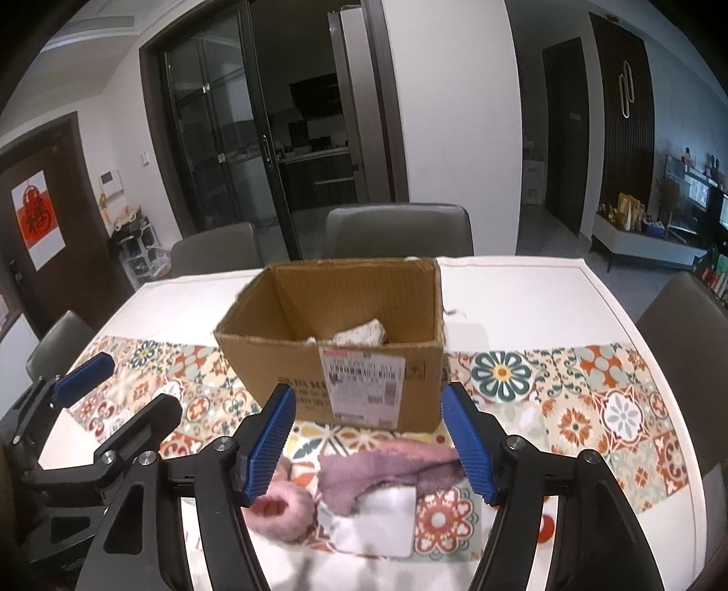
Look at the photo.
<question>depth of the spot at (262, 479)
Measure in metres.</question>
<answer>0.07 metres</answer>
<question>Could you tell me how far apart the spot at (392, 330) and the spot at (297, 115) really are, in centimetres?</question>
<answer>357 centimetres</answer>
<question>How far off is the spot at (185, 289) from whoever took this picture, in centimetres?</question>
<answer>71 centimetres</answer>
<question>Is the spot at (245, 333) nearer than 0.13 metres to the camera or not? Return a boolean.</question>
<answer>false</answer>
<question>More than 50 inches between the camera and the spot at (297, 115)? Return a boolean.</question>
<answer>true</answer>
